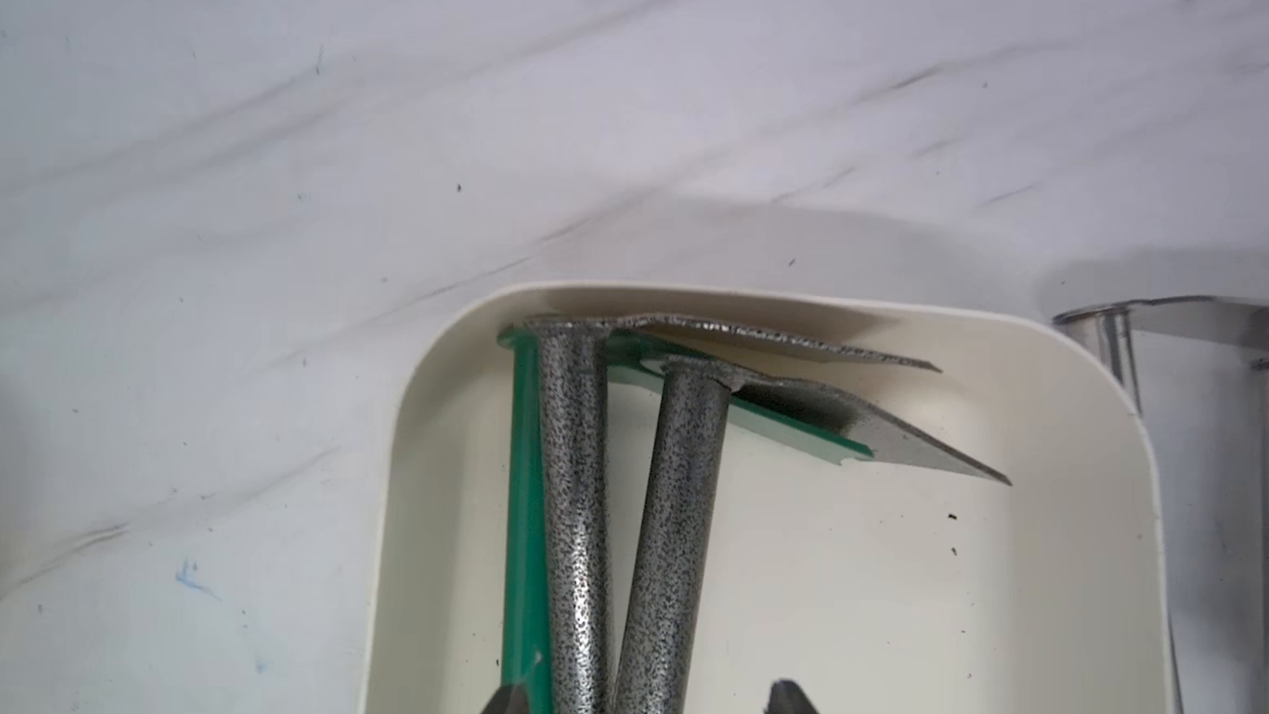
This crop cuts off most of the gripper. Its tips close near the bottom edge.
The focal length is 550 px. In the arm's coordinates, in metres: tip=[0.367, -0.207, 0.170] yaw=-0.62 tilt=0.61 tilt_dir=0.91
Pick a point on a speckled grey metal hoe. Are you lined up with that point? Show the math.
Speckled grey metal hoe: at (569, 341)
Where the gripper would land, going straight down: (615, 599)
Error right in the image ~ -0.014 m
Error up in the image ~ 0.077 m
Image right, in the arm's axes = (cos(yaw), sin(yaw)) = (cos(-0.62), sin(-0.62)) = (0.814, -0.581)
Image up, in the arm's axes = (-sin(yaw), cos(yaw)) = (0.581, 0.814)
Move = error right * image right + error up * image up = -0.014 * (0.814, -0.581) + 0.077 * (0.581, 0.814) = (0.033, 0.071) m
Target = tip + move = (0.367, -0.207) + (0.033, 0.071) = (0.400, -0.136) m
Length of the move = sqrt(0.033**2 + 0.071**2) = 0.078 m
Lined up (within 0.02 m)? 0.078 >= 0.02, so no
